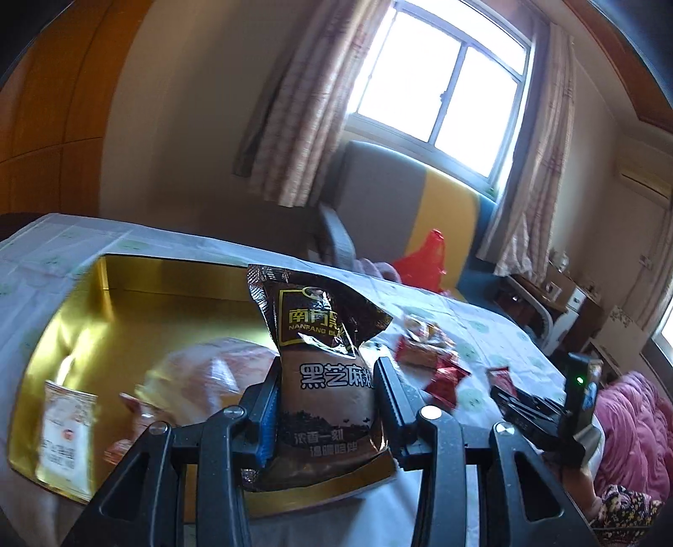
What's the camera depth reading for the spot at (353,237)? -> 1119 mm.
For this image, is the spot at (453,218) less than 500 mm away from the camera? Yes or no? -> No.
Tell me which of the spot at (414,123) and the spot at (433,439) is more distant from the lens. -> The spot at (414,123).
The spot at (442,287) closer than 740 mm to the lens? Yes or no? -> No.
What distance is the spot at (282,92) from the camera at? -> 830 mm.
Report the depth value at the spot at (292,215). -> 1324 mm.
